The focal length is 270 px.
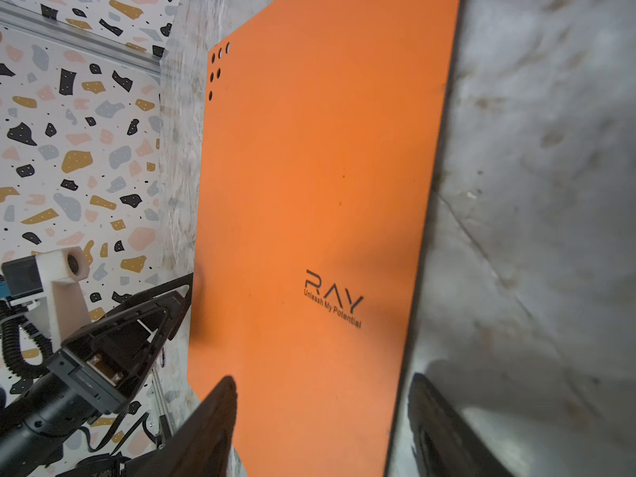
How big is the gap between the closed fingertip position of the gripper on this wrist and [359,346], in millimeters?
26

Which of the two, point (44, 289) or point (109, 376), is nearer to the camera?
point (109, 376)

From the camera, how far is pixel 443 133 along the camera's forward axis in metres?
0.088

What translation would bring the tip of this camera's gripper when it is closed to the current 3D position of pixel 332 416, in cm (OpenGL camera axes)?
(0.6, -2.8, -3.1)

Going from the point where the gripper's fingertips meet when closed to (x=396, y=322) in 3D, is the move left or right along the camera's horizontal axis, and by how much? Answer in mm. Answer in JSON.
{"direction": "right", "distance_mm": 29}

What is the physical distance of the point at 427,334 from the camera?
0.092 meters

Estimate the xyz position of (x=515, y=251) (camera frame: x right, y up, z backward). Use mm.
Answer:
(54, -3, -72)

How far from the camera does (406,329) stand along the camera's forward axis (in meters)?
0.098

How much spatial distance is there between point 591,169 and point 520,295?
32mm

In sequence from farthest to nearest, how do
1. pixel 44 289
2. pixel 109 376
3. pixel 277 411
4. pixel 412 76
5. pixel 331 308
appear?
pixel 44 289 → pixel 109 376 → pixel 277 411 → pixel 331 308 → pixel 412 76

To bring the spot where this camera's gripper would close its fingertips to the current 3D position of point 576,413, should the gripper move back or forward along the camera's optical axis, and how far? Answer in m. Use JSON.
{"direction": "back", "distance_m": 0.033}

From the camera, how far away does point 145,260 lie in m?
0.709

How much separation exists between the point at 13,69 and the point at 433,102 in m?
0.861

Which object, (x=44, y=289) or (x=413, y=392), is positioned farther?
(x=44, y=289)

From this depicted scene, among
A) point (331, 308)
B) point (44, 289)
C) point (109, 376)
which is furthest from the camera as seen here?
point (44, 289)

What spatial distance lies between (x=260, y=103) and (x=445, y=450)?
189 mm

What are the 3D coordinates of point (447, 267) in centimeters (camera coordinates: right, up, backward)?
(4.2, -0.9, -8.6)

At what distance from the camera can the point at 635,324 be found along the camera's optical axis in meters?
0.055

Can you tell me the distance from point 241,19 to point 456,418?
297 mm

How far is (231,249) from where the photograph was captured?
21.4 cm

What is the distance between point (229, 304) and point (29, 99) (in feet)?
2.373

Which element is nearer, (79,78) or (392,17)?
(392,17)

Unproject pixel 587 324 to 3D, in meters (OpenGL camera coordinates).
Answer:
(0.063, -0.019, -0.061)

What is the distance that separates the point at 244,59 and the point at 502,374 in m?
0.229

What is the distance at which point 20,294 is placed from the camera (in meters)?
0.230

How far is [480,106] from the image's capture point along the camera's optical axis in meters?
0.079

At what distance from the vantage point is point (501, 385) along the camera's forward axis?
0.244ft
